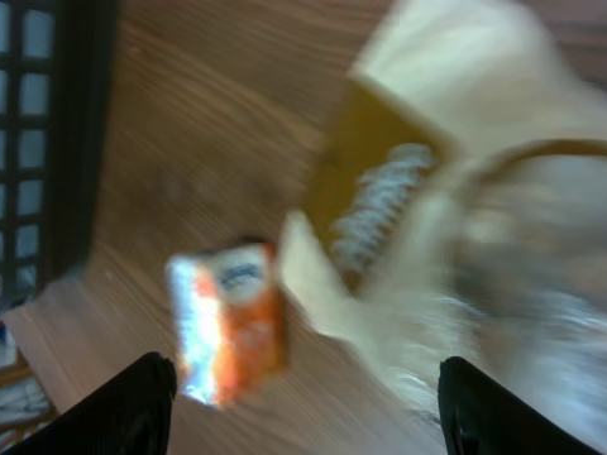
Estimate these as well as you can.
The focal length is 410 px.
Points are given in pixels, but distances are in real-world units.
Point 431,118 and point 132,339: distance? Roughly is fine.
293 mm
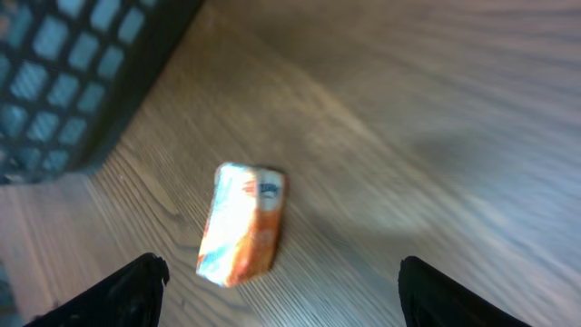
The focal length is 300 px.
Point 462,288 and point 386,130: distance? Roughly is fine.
135 mm
